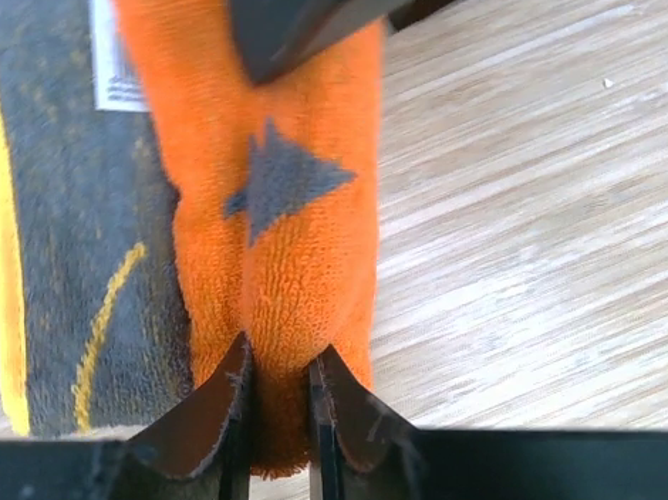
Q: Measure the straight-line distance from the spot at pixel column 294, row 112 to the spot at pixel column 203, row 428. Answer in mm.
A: 75 mm
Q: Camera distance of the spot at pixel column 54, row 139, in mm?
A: 146 mm
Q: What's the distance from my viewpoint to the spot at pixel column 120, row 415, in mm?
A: 143 mm
